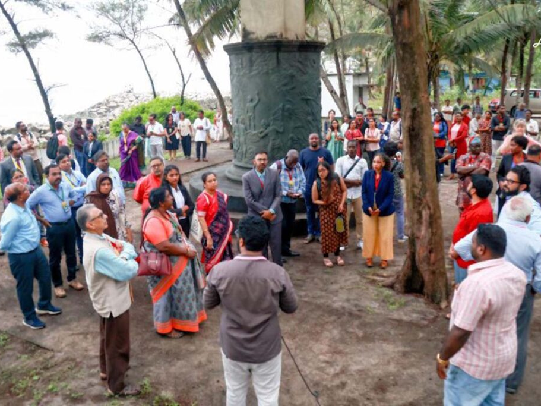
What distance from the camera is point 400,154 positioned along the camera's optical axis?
8015 mm

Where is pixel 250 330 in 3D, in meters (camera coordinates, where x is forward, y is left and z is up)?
(3.09, 0.12, -0.77)

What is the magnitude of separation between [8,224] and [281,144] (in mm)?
4753

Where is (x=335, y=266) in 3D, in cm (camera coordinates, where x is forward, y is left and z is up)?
(690, -88, -87)

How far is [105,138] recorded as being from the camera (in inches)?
749

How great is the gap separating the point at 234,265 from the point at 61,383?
239cm

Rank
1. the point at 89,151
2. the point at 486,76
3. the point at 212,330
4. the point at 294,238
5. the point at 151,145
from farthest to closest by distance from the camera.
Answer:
the point at 486,76 → the point at 151,145 → the point at 89,151 → the point at 294,238 → the point at 212,330

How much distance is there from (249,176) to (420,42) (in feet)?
8.18

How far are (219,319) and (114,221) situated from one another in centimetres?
173

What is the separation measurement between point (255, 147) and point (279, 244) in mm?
2816

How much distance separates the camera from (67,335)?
525cm

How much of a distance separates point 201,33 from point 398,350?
11.8m

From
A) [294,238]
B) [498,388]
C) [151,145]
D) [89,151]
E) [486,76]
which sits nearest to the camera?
[498,388]

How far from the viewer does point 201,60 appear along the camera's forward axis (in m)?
15.7

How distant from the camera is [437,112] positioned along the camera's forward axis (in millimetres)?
12187

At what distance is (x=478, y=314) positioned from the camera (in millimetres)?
2796

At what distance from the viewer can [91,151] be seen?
10.5 meters

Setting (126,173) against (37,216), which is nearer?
(37,216)

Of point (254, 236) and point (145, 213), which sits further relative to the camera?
point (145, 213)

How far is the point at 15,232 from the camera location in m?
5.08

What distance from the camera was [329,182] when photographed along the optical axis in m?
6.71

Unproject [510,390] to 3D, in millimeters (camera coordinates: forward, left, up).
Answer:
(4025, -1919, -1496)
